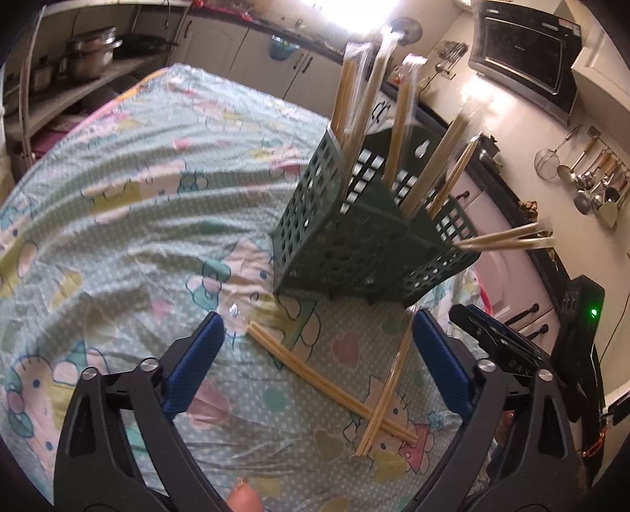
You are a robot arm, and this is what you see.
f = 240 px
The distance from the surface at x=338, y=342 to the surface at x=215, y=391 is 0.11 metres.
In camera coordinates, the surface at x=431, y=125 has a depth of 0.75 metres.
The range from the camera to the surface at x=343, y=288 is 0.22 metres.
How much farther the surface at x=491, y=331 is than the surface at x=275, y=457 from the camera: 0.04 metres.
